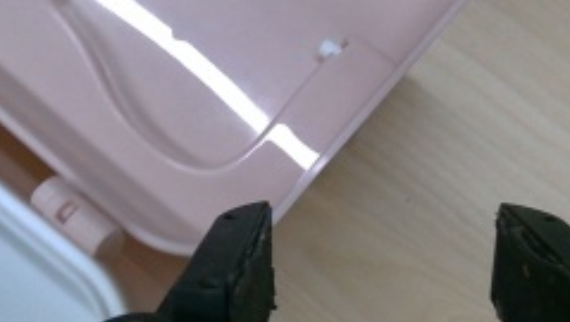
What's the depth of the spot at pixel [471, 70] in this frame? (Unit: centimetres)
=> Roughly 25.4 cm from the viewpoint.
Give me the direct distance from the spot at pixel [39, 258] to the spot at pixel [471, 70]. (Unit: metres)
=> ~0.205 m
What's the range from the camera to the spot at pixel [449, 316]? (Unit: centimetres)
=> That's 23.3 cm.
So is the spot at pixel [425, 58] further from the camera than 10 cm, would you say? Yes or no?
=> yes
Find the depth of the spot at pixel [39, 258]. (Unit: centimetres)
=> The depth is 14.8 cm.
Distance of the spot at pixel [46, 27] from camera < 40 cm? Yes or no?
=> yes
